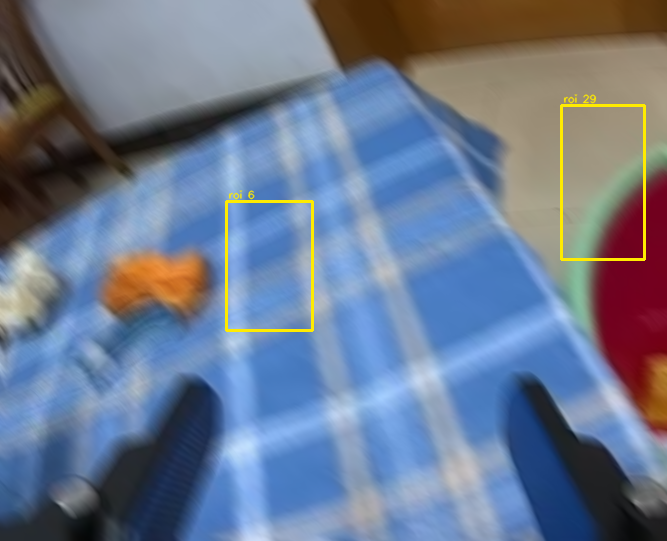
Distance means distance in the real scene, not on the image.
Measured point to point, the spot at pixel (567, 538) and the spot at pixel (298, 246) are 255mm apart.
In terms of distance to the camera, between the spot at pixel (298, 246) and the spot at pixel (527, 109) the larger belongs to the spot at pixel (527, 109).
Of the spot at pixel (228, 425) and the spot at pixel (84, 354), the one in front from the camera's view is the spot at pixel (228, 425).
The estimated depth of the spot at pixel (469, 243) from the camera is 264mm.
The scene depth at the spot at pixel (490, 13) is 1403mm.
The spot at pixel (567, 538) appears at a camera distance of 77mm.
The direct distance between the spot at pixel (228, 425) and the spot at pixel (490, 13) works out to 1486mm.
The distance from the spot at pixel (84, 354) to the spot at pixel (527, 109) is 1208mm.
